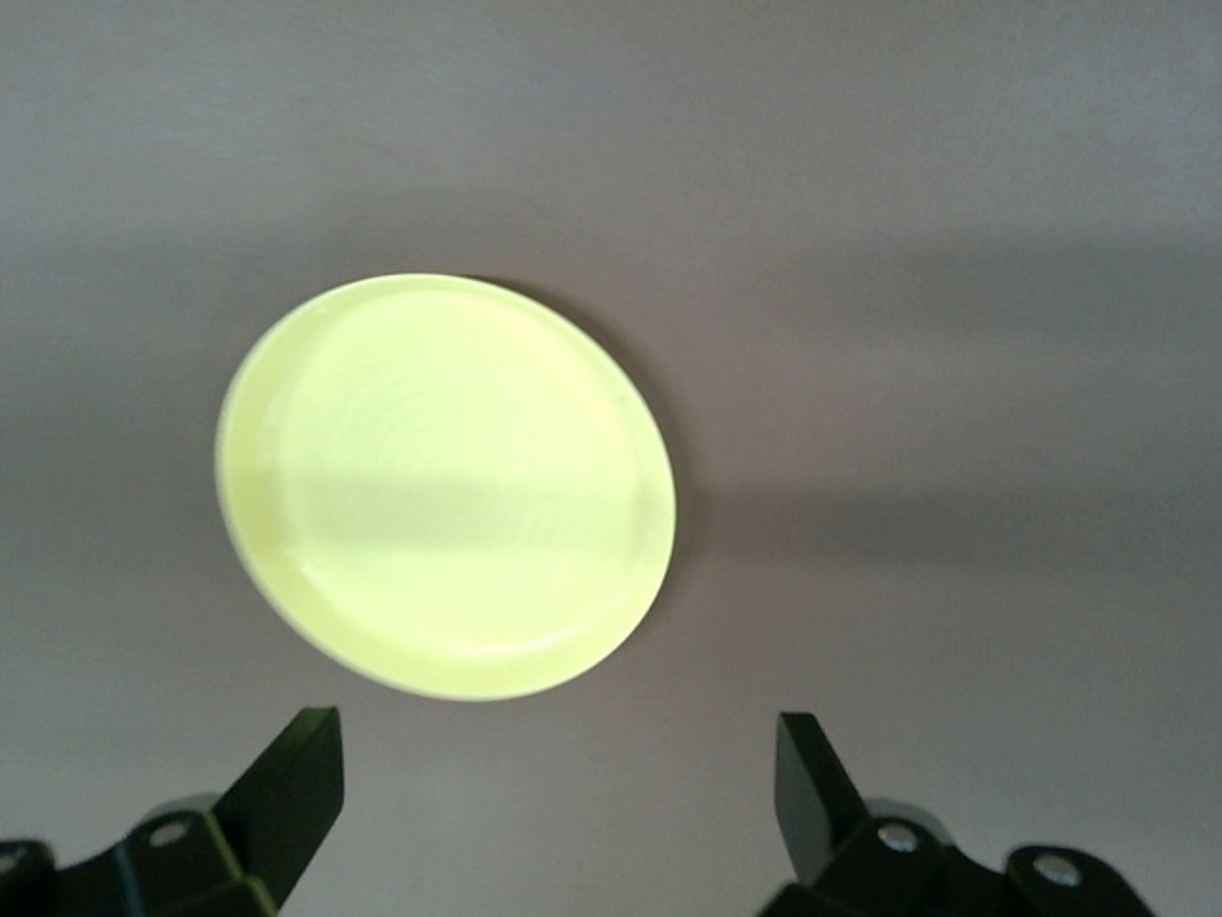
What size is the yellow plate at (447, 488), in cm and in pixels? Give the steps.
Physical size ≈ 18.4 cm
Edges: (280, 320), (610, 650)
Apparent size = sqrt((610 - 280)^2 + (650 - 320)^2) = 467 px
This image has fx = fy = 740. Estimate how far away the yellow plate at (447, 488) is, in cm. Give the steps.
Depth = focal length * physical size / apparent size = 740 * 18.4 / 467 = 29.2 cm
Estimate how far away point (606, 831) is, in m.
0.366
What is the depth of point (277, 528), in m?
0.315
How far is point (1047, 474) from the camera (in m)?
0.279
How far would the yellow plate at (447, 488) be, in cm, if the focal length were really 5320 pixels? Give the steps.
Depth = focal length * physical size / apparent size = 5320 * 18.4 / 467 = 209.6 cm
